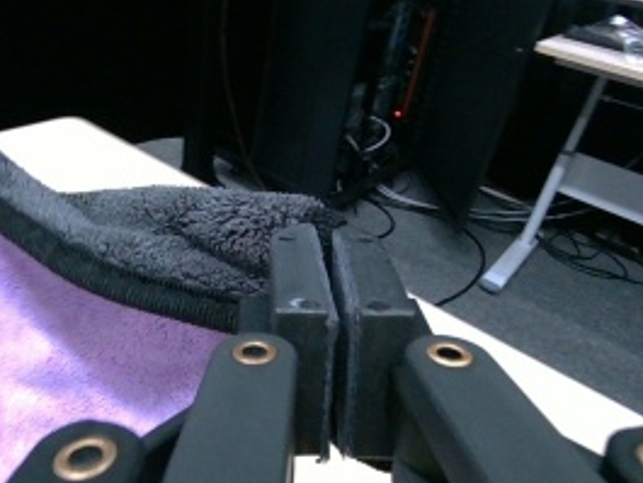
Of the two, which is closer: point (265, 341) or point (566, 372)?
point (265, 341)

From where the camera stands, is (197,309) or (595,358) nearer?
(197,309)

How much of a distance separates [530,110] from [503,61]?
0.756m

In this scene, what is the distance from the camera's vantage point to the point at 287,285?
8.2cm

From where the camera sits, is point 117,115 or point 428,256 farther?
point 428,256

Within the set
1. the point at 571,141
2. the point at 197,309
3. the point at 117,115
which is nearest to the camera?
the point at 197,309

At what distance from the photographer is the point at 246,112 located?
1752 mm

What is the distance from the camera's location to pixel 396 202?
89.51 inches

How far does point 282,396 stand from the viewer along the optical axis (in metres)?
0.061

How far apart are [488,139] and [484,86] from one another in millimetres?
171

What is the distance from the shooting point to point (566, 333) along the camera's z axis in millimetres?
1757

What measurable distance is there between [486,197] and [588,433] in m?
2.069

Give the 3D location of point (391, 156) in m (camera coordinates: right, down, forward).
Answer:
(0.289, -0.358, 2.253)

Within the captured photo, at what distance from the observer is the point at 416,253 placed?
77.79 inches

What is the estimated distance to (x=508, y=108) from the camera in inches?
64.00

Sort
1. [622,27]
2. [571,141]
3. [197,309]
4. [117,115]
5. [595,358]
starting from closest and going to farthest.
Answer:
[197,309] < [622,27] < [117,115] < [595,358] < [571,141]

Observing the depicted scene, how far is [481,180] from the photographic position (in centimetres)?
179.8

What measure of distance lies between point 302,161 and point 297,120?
0.472 ft

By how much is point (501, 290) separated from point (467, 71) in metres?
0.750

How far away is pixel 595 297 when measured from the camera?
77.71 inches

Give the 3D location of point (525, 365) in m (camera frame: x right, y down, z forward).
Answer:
(0.173, 0.106, 0.474)

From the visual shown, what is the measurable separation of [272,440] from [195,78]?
1.676 meters

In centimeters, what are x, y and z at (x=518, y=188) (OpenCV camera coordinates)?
(87.6, -24.2, 246.6)
